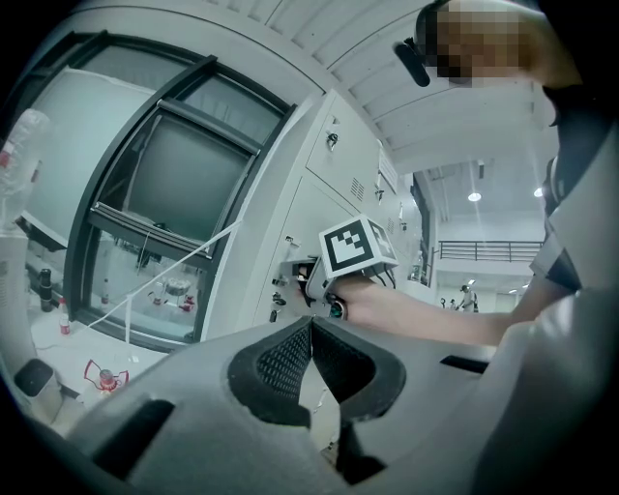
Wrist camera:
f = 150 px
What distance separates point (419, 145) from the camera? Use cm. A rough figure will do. ~128 centimeters
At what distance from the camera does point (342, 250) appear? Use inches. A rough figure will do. ~7 inches
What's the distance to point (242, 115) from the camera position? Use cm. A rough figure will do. ~97 centimeters
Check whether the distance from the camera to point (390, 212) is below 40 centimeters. Nope
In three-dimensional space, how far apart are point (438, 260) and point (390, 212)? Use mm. ~5753 millimeters
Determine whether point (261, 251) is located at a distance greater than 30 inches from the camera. Nope
